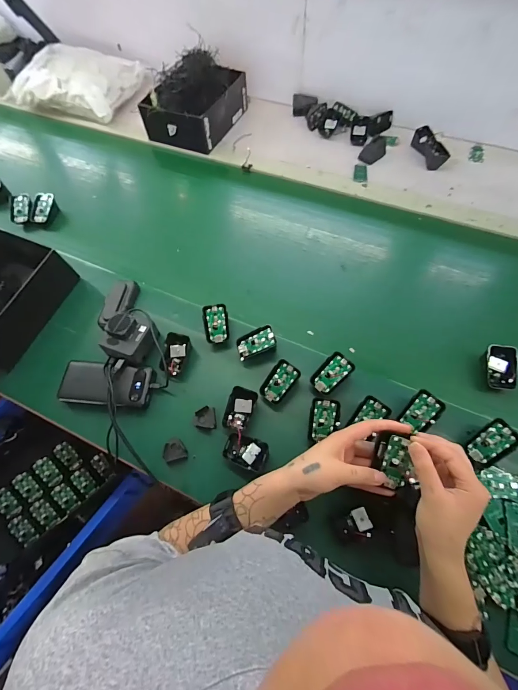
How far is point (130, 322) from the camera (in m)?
0.56
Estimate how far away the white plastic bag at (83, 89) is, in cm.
94.8
